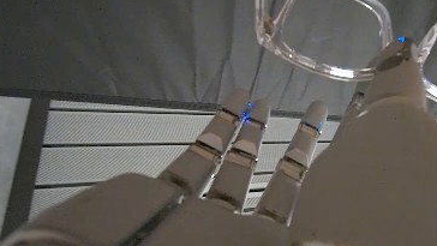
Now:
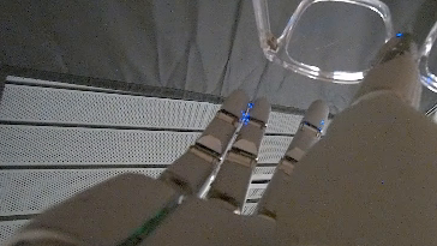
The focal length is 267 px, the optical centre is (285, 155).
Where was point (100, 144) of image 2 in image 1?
[133, 160]
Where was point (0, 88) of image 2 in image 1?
[45, 114]
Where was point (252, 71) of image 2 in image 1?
[278, 82]
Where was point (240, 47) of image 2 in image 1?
[267, 60]
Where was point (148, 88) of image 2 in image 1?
[185, 104]
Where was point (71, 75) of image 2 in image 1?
[120, 96]
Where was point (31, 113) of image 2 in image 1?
[73, 135]
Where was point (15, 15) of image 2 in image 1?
[79, 48]
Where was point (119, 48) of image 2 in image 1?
[162, 70]
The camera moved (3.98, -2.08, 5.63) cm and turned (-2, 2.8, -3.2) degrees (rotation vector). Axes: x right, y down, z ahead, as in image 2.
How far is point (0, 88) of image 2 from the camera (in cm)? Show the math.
Same point in image 1: (45, 114)
Lens distortion: small, but non-square pixels can throw off triangulation
Estimated depth ≈ 118.8 cm
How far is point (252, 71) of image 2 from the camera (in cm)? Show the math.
Same point in image 1: (278, 82)
Lens distortion: small, but non-square pixels can throw off triangulation
Estimated depth ≈ 71.6 cm
